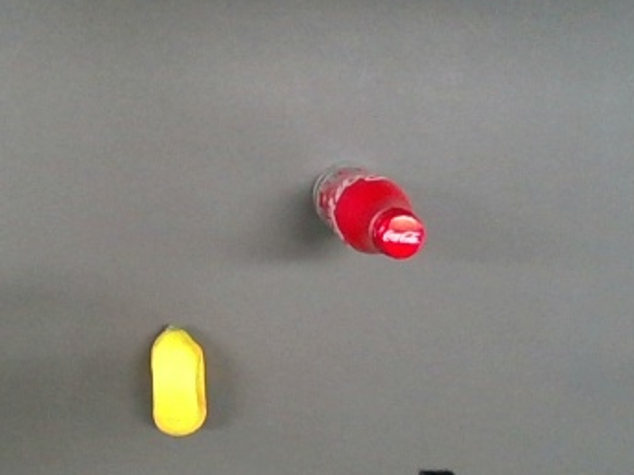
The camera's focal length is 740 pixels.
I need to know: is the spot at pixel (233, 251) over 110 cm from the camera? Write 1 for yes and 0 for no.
0
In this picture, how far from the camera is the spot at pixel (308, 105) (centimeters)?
59.2 cm
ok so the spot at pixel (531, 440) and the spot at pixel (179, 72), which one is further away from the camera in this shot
the spot at pixel (531, 440)
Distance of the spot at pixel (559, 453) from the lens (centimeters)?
68.5 cm
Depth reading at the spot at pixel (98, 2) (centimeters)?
55.4 cm
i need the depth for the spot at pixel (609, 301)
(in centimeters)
65.9 cm
